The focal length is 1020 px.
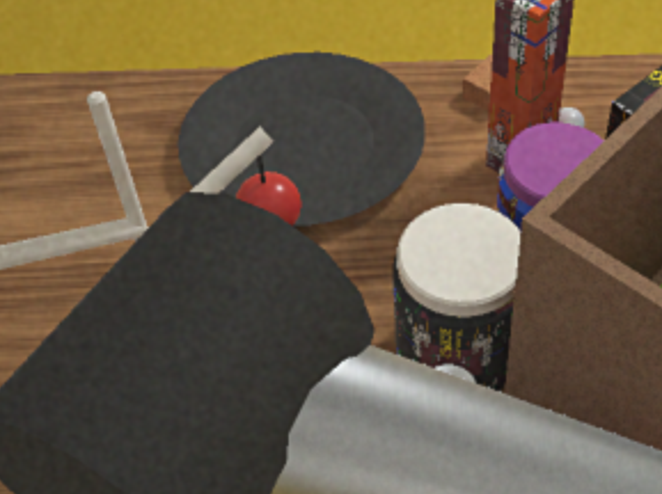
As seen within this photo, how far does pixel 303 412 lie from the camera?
23.9 centimetres

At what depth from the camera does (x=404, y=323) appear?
2.188ft

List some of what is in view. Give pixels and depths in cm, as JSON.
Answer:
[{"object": "plate", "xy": [314, 129], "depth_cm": 88.1}, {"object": "box", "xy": [527, 58], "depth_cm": 72.3}, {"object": "jar", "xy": [456, 291], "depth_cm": 62.5}]

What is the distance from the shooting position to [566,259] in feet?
1.693

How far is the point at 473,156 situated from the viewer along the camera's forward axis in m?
0.853

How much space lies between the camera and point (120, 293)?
236 mm

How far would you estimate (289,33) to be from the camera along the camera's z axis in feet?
7.875

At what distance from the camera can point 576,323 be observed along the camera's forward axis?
1.793 ft

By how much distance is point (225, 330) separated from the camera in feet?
0.752
